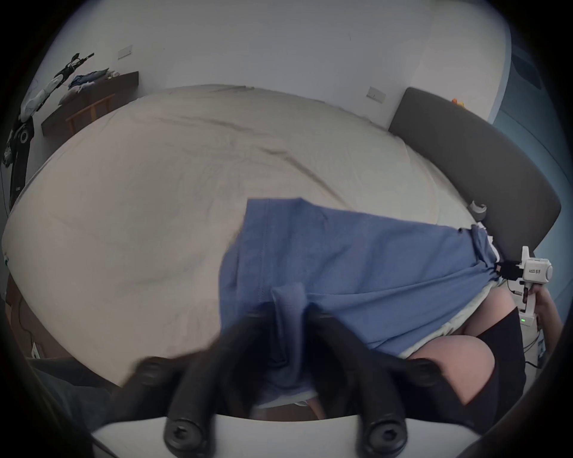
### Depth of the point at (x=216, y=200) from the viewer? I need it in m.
0.17

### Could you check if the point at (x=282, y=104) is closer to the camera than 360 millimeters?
no

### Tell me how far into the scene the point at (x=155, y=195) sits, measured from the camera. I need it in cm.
16

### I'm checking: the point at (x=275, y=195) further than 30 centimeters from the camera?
no

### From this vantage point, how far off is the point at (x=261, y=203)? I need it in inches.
7

